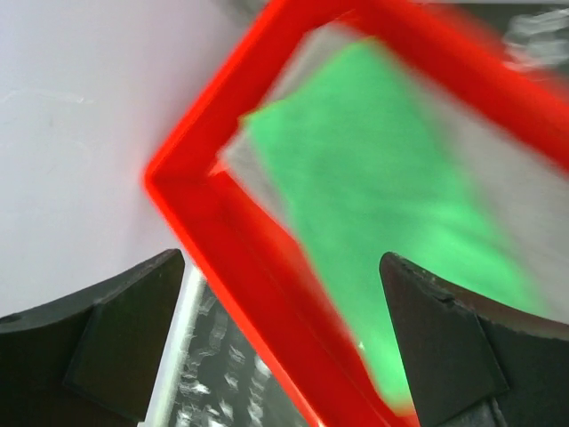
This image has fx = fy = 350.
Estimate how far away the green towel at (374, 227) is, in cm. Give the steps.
True size ≈ 15.6 cm
Edge pixels: (314, 266), (461, 172)
Size in pixels = √((461 − 314)² + (266 − 172)²) = 174 px
Depth = focal length × true size / size in pixels = 350 × 15.6 / 174 = 31.4 cm
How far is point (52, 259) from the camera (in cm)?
31.3
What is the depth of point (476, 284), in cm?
27.8
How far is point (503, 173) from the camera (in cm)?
28.1
